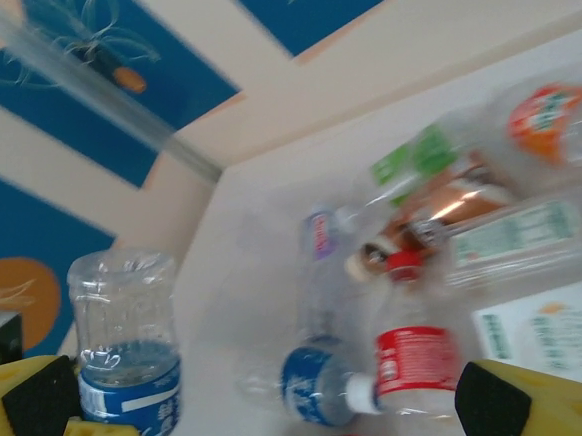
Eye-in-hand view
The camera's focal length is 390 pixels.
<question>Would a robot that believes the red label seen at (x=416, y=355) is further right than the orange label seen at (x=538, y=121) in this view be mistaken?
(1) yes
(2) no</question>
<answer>1</answer>
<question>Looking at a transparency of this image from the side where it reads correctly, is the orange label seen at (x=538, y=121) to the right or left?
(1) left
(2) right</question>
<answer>2</answer>
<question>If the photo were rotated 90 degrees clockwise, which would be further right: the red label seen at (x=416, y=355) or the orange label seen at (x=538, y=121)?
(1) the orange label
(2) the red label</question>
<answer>1</answer>
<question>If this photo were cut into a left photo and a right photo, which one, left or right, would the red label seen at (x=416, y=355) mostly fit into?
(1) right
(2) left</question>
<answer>1</answer>
